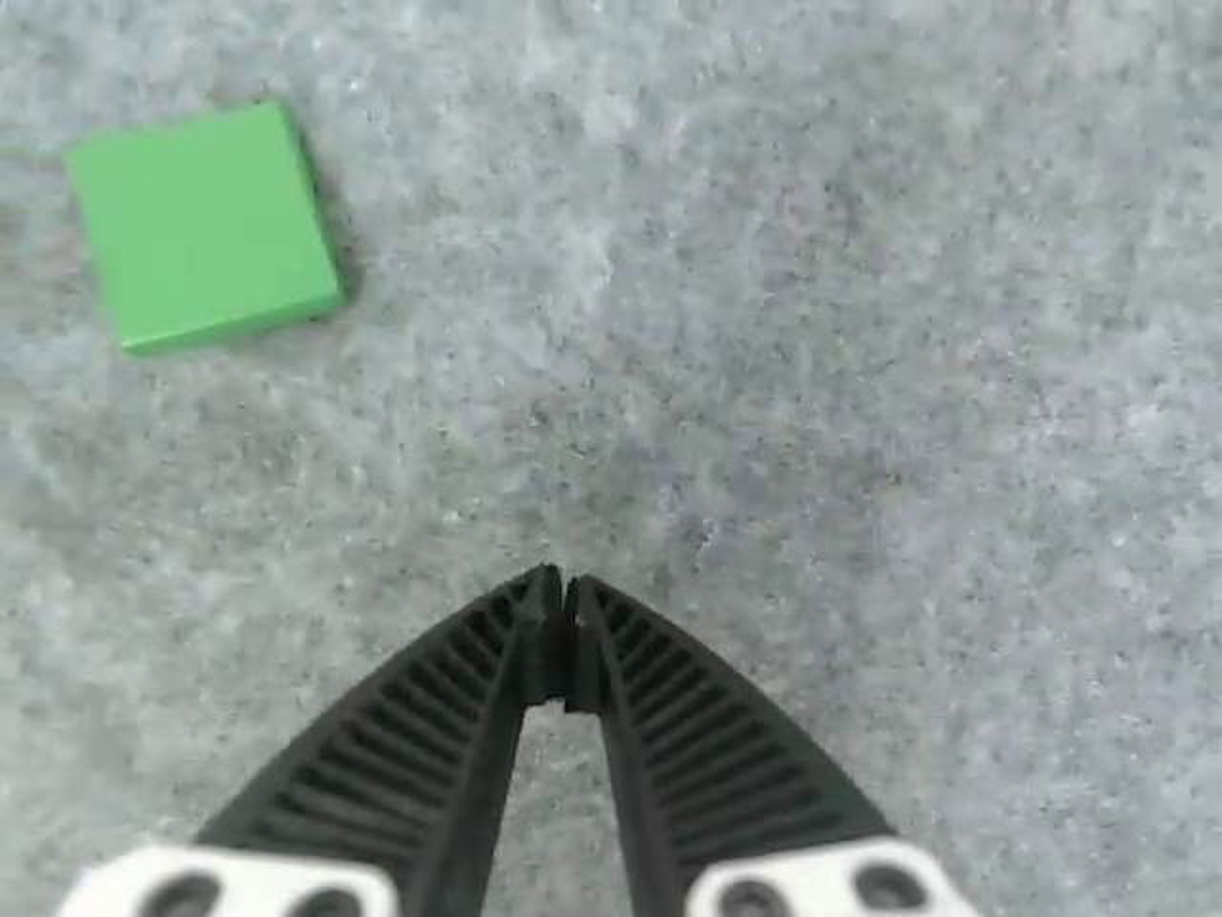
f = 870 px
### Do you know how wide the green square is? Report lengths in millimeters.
36

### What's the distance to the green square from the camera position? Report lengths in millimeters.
142

